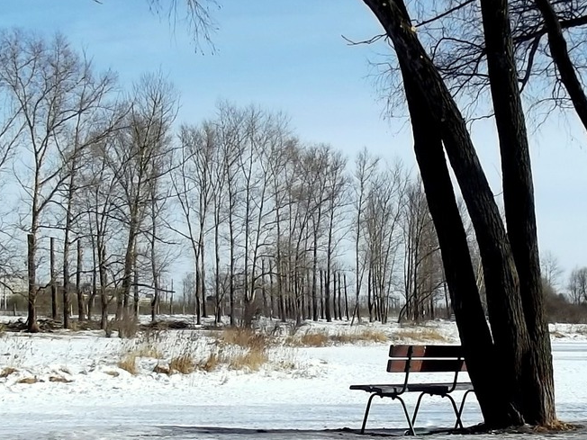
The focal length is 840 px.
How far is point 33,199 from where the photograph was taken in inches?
1365

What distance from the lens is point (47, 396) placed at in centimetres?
1490

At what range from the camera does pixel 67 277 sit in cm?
3881

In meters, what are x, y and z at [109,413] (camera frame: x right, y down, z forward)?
(-2.81, 2.95, 12.85)

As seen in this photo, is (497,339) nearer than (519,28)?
Yes

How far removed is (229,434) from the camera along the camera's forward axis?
24.7ft

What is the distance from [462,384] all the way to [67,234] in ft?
101

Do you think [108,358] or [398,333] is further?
[398,333]

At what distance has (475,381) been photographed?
24.9 feet

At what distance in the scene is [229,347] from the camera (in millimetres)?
21144

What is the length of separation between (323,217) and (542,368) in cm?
5369

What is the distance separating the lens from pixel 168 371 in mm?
18002

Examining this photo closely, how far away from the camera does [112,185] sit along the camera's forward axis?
3936cm

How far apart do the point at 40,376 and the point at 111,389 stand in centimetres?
137

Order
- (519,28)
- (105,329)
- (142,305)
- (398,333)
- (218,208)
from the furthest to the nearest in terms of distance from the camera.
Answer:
(142,305) > (218,208) > (398,333) > (105,329) > (519,28)

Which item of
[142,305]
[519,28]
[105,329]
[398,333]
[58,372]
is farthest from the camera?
[142,305]

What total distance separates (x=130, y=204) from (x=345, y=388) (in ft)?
71.5

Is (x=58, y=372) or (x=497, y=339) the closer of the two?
(x=497, y=339)

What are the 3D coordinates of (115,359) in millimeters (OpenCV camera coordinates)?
(-3985, 3126, 18867)

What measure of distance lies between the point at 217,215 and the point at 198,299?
550cm

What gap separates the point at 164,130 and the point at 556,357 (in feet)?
67.9

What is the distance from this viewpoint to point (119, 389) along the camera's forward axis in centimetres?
1618

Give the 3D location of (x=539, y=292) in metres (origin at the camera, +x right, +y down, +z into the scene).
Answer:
(2.24, 0.66, 7.81)
